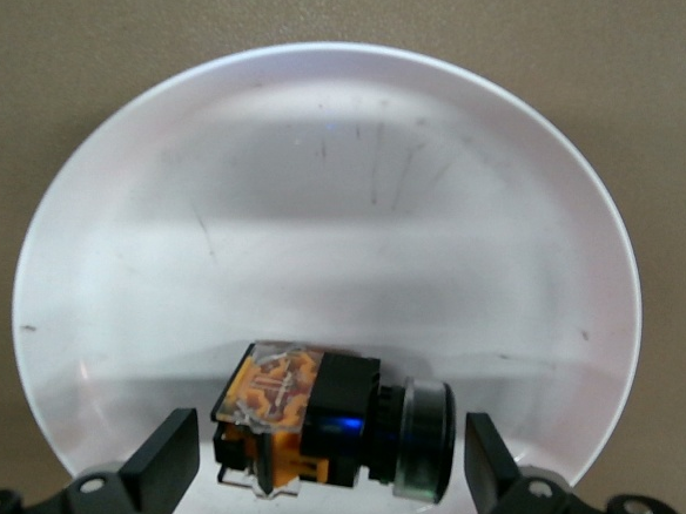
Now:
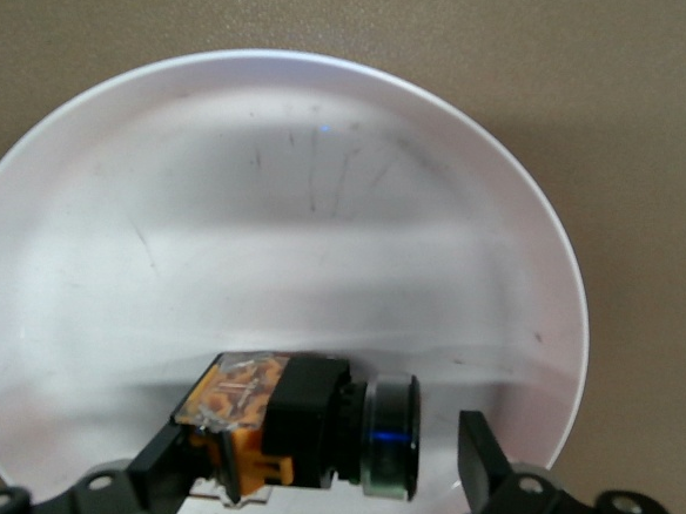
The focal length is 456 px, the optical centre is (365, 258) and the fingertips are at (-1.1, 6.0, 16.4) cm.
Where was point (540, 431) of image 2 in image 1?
[580, 429]
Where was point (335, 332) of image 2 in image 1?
[385, 326]
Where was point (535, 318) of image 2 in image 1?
[583, 316]
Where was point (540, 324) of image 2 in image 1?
[589, 322]
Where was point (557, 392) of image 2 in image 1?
[601, 390]
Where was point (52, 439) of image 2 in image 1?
[101, 419]
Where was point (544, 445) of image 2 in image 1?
[583, 444]
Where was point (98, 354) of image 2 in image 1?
[150, 340]
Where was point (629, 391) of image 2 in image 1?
[667, 390]
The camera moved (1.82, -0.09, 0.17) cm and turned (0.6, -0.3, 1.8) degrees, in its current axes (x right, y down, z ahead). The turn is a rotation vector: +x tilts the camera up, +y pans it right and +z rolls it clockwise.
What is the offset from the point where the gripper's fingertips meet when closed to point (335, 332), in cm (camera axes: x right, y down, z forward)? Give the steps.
Same point in image 1: (385, 326)
Lens distortion: small
With the camera's turn undone = (385, 326) rotated by (-0.6, 0.3, -1.8) degrees = (390, 330)
Parallax in x = 390 − 335 = 55 px
Pixels from centre = 390 − 365 = 25 px
Depth = (focal length × move right − pixels from centre × move ahead) / parallax = (456 × 1.82 − 25 × 0.17) / 55 = (829.92 − 4.25) / 55 = 825.67 / 55 = 15.0 cm
Right of the camera = (x − centre x) × depth / focal length = (335 − 365) × 15.0 / 456 = -1.0 cm
Down from the camera = (y − centre y) × depth / focal length = (332 − 258) × 15.0 / 456 = 2.4 cm
Offset = (right, down, depth) − fingertips = (-1.0, 2.4, 15.0) − (-1.1, 6.0, 16.4) = (0.1, -3.6, -1.4) cm
If I closed now, would that point be between the fingertips? no
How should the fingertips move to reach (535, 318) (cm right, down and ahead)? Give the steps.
Same point in image 1: (583, 316)
Lens distortion: small
With the camera's turn undone = (583, 316) rotated by (-0.6, 0.3, -1.8) degrees = (588, 314)
Parallax in x = 588 − 535 = 53 px
Pixels from centre = 588 − 365 = 223 px
Depth = (focal length × move right − pixels from centre × move ahead) / parallax = (456 × 1.82 − 223 × 0.17) / 53 = (829.92 − 37.91) / 53 = 792.01 / 53 = 14.9 cm
Right of the camera = (x − centre x) × depth / focal length = (535 − 365) × 14.9 / 456 = 5.6 cm
Down from the camera = (y − centre y) × depth / focal length = (318 − 258) × 14.9 / 456 = 2.0 cm
Offset = (right, down, depth) − fingertips = (5.6, 2.0, 14.9) − (-1.1, 6.0, 16.4) = (6.7, -4.0, -1.5) cm
If I closed now, would that point be between the fingertips? no
